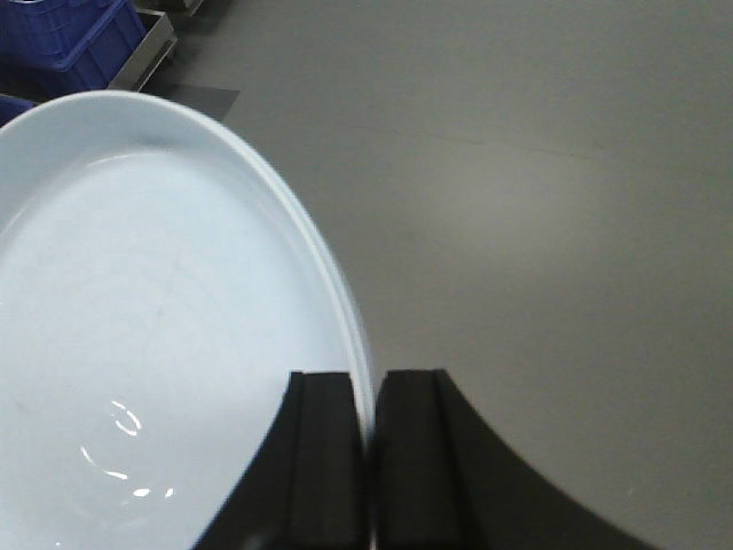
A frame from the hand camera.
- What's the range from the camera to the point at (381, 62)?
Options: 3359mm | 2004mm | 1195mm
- 2004mm
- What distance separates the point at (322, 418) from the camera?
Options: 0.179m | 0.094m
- 0.094m
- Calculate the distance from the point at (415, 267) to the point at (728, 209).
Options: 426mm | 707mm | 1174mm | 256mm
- 707mm
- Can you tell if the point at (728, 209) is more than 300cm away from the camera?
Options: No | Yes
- No
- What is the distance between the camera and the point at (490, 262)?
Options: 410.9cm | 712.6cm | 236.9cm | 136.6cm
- 136.6cm
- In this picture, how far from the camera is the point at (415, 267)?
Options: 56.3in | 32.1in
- 56.3in
